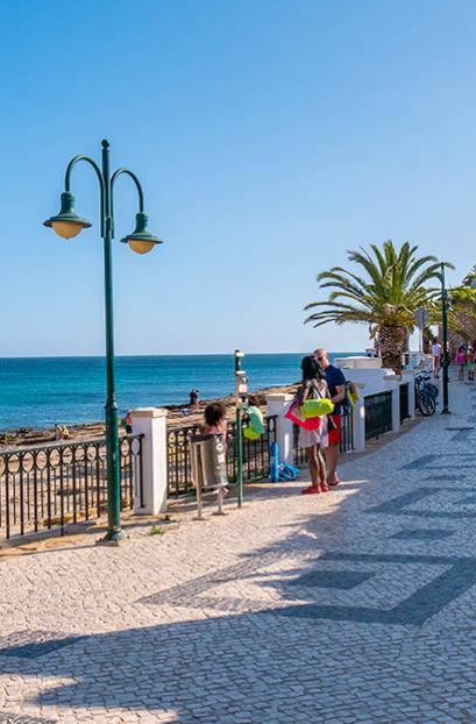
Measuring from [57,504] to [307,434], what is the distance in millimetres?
6135

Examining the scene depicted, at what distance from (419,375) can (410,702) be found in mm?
20791

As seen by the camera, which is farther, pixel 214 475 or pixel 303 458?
pixel 303 458

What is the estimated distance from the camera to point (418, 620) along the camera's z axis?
5.86 m

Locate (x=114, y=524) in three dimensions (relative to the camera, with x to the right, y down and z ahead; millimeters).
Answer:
(-1305, 1718, 8907)

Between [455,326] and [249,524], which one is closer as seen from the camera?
[249,524]

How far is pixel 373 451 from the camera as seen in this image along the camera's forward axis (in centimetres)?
1607

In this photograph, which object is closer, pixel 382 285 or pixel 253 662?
pixel 253 662

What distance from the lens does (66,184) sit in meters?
8.68

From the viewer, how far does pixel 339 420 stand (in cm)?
1213

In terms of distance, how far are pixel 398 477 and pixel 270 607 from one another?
6.55 meters

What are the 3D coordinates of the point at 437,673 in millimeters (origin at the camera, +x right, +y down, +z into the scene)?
(1149, 1797, 4836)

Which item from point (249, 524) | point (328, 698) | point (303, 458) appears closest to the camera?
point (328, 698)

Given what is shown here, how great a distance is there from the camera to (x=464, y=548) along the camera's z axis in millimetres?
7962

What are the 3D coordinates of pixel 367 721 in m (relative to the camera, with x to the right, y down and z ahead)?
(0.65, 1.81, 4.23)

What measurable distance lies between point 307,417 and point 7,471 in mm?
4126

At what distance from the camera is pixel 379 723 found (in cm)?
419

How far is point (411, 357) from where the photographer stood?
121 ft

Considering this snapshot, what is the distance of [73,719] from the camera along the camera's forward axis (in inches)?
173

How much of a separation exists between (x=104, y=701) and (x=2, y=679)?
31.6 inches

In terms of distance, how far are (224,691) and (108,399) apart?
475 cm

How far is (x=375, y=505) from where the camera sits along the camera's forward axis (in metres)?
10.4

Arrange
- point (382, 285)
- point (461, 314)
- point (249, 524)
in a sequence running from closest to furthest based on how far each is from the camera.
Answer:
point (249, 524), point (382, 285), point (461, 314)
